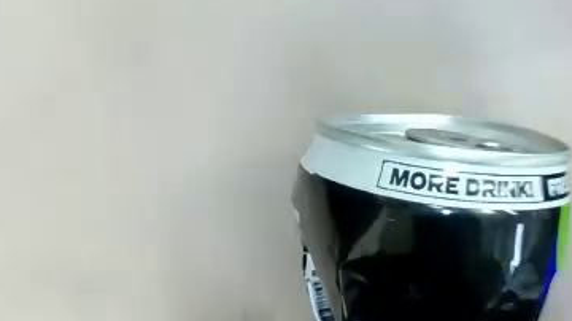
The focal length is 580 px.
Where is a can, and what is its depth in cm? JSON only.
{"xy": [434, 216], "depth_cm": 10.4}
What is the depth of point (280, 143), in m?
0.187
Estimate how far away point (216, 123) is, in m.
0.187
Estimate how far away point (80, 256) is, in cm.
20.6
